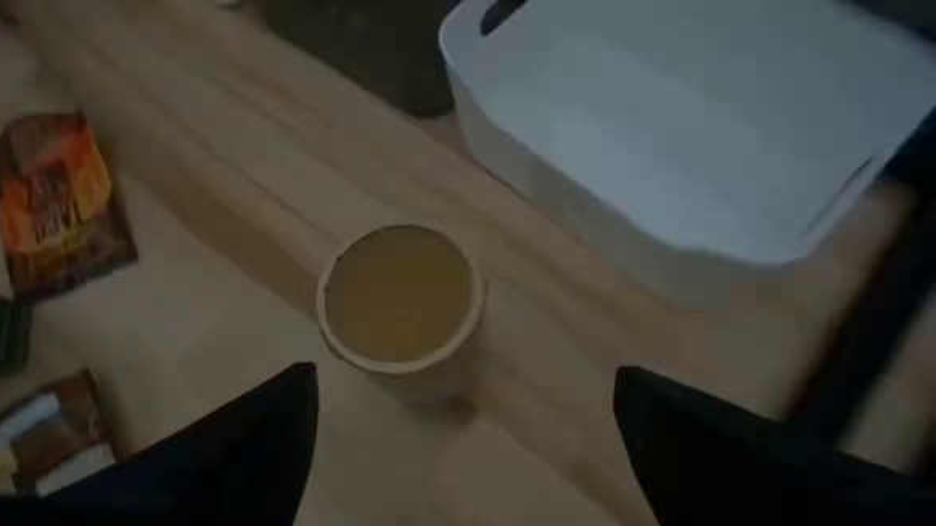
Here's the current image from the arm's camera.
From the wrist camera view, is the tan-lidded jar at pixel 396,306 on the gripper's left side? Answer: yes
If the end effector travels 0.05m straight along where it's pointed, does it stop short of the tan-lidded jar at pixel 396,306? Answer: yes
